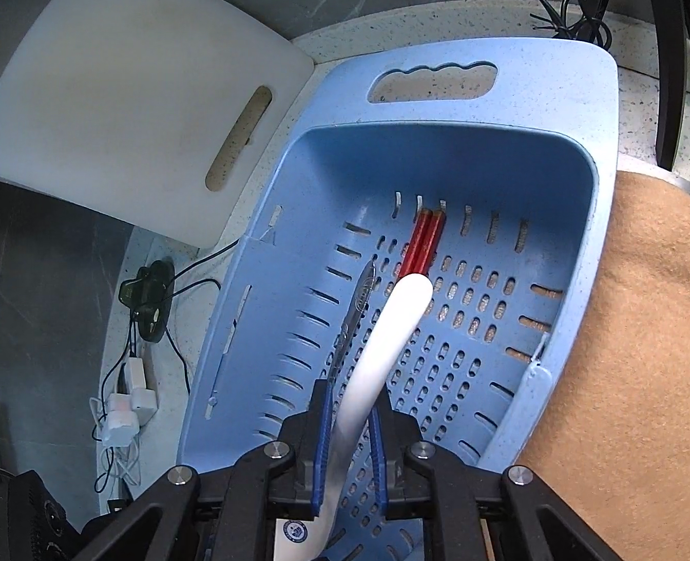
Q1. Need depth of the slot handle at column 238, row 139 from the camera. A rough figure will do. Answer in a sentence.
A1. The range from the camera to the slot handle at column 238, row 139 is 33 cm.

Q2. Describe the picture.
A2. A black gripper holds a curved white handled object over a blue perforated basket containing red-handled items, with a white cutting board, cables and a brown surface around it.

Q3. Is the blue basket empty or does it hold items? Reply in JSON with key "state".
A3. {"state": "holds items"}

